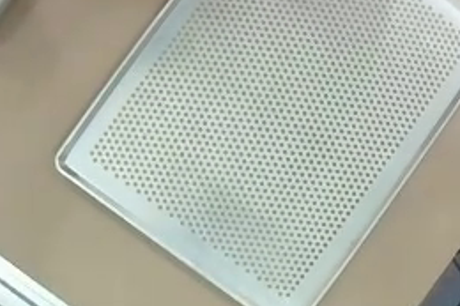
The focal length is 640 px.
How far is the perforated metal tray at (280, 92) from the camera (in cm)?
66.4
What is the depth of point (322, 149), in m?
0.651
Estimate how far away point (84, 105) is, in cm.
65.0
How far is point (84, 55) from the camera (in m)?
0.646
